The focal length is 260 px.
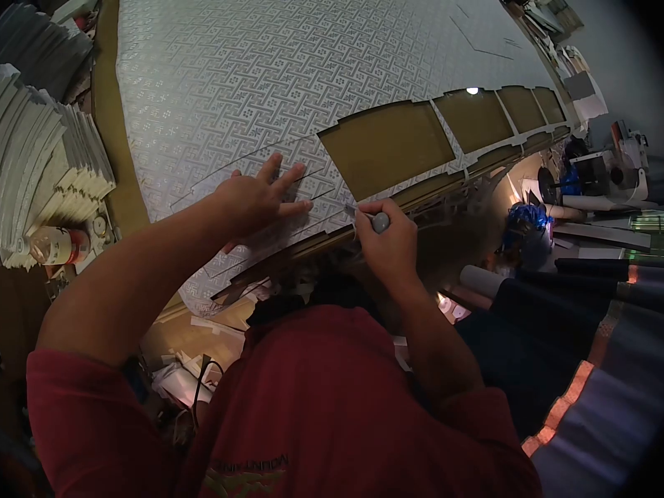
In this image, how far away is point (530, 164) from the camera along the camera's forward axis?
1.784 m

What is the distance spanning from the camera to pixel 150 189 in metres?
0.355

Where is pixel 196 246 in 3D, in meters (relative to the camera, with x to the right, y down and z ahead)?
(-0.136, -0.002, 0.230)

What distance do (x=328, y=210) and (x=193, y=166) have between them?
0.247 meters

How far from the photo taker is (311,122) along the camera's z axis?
1.331 feet

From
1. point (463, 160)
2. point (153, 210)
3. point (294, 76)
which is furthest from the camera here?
point (463, 160)

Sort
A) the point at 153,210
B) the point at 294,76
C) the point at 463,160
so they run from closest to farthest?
the point at 153,210 → the point at 294,76 → the point at 463,160

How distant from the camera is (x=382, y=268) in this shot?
0.324m

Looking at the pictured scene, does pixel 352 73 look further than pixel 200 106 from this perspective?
Yes

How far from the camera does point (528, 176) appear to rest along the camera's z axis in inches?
69.79

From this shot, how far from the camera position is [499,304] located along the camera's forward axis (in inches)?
46.40

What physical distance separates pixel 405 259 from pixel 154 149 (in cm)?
45.8

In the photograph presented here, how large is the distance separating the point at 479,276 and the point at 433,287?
0.386 meters

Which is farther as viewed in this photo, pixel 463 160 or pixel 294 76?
pixel 463 160

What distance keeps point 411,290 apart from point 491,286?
4.769 feet

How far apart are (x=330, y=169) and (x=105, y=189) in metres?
0.418

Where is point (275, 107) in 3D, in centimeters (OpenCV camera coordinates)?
(-9.7, -25.1, 39.3)

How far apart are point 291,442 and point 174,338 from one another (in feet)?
4.489

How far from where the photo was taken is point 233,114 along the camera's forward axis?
0.379 metres

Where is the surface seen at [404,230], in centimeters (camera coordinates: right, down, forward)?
(9.4, -2.4, 31.9)

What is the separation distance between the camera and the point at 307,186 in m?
0.411

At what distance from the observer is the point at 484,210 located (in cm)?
147.1
